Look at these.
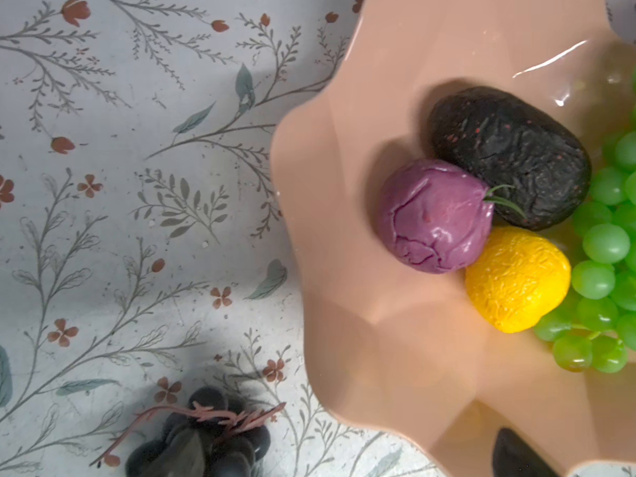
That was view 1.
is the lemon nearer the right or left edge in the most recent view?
right

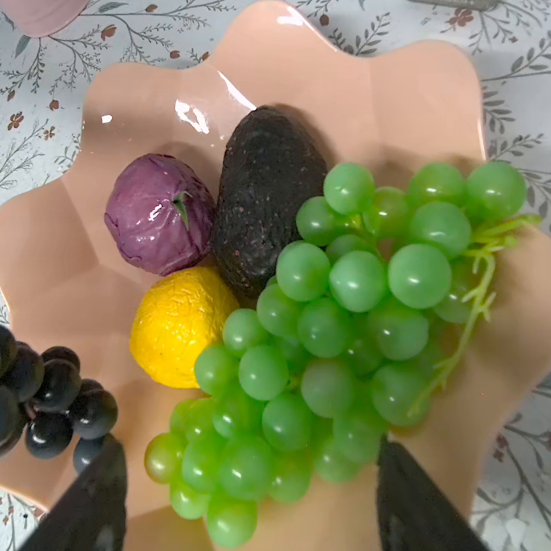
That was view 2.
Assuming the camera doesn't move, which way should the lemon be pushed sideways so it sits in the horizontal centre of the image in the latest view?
right

